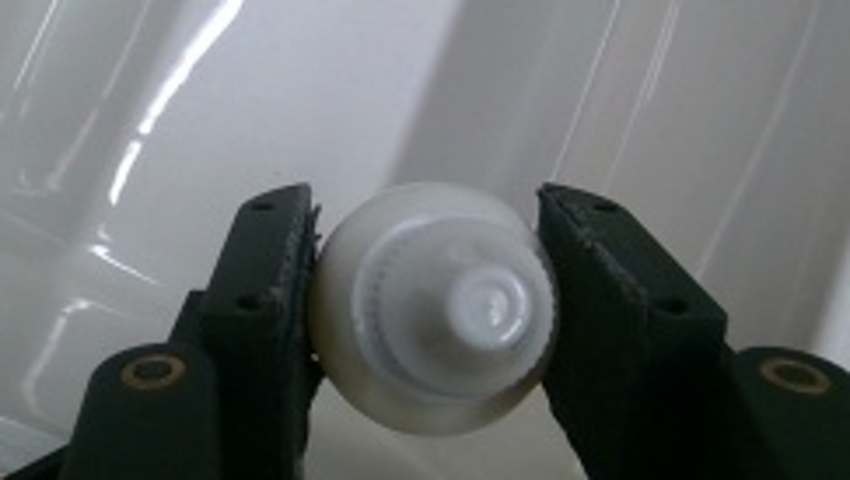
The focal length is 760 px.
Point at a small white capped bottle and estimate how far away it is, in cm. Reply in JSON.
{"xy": [435, 306], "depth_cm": 7.7}
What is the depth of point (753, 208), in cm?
21.3
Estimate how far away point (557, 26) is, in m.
0.219
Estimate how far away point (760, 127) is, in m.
0.216
